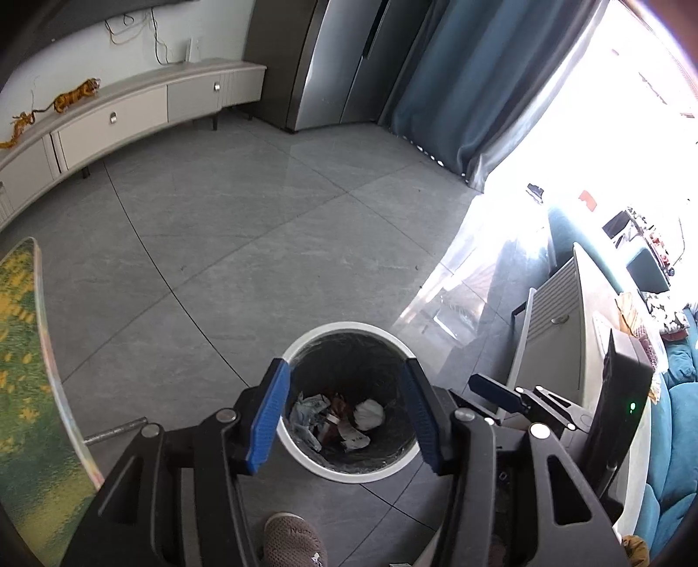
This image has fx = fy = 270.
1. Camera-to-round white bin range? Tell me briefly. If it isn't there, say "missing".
About 16.2 inches from the camera.
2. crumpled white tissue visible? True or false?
True
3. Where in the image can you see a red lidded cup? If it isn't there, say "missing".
missing
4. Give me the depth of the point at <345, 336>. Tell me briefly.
That's 16.9 inches.
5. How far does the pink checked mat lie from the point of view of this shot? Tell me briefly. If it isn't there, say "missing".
missing
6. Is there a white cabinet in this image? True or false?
True
